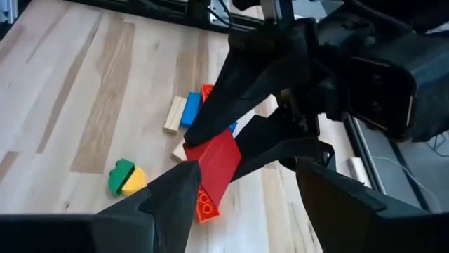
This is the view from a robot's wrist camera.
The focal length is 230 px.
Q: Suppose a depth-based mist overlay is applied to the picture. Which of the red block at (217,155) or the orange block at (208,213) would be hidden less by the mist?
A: the red block
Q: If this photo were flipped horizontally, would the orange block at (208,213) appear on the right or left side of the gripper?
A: right
